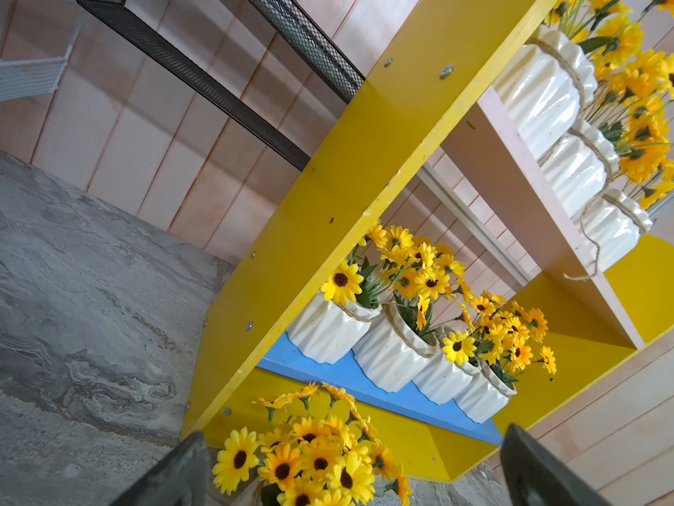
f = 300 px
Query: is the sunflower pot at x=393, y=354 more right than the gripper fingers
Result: Yes
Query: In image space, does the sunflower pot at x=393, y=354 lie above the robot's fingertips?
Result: Yes
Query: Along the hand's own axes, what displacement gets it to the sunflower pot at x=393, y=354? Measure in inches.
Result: 1.8 in to the right; 6.0 in down; 8.2 in forward
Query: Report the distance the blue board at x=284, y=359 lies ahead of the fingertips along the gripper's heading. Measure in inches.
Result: 6.3 in
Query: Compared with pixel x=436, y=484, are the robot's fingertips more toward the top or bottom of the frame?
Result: Top
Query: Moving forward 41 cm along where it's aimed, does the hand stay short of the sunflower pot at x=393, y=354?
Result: No
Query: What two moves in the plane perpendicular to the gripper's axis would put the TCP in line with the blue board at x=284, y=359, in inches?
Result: 2.7 in to the left; 4.5 in down
